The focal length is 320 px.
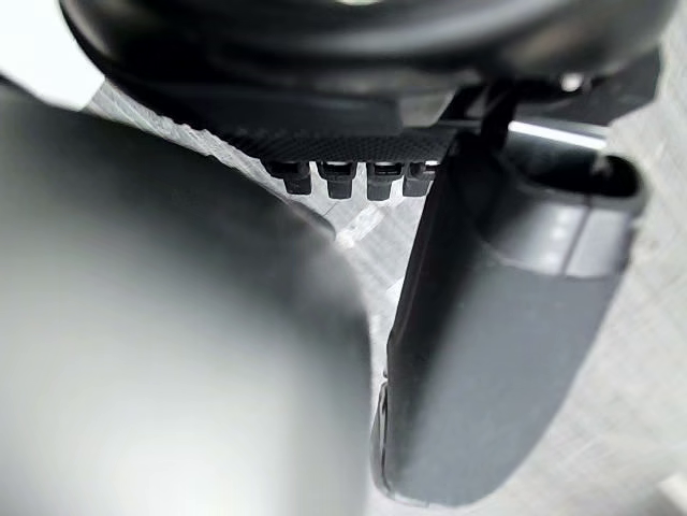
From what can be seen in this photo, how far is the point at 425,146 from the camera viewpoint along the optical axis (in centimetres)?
6.7

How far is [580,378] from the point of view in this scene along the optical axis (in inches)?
29.41

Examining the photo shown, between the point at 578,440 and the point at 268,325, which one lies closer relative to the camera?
the point at 268,325

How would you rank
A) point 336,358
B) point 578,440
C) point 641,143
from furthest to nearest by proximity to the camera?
point 578,440 > point 641,143 > point 336,358

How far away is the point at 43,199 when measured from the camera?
0.061m

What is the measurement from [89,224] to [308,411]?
5.9 cm

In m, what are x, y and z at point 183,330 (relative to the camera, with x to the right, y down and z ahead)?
(-0.034, 0.011, 0.063)

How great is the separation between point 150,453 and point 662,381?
106.8 centimetres

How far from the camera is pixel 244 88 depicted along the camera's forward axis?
46mm

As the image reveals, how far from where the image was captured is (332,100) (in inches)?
1.82

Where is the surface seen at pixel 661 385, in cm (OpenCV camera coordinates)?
(73.4, 26.6, 76.4)

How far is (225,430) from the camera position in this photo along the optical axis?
6.1cm

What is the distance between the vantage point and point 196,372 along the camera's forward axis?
0.061m

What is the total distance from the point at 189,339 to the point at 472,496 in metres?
0.068

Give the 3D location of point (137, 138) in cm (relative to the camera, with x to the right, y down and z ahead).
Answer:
(-5.3, -3.3, 7.8)

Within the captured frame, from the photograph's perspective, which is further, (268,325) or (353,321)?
(353,321)

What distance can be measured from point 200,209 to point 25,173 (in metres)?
0.031

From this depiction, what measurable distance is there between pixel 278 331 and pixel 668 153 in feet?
2.857

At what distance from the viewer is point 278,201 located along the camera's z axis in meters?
0.096

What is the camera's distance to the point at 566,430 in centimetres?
78.3

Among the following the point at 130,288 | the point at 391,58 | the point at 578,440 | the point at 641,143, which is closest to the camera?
the point at 391,58

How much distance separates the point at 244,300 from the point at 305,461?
0.037m

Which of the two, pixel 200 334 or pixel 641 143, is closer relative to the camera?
pixel 200 334
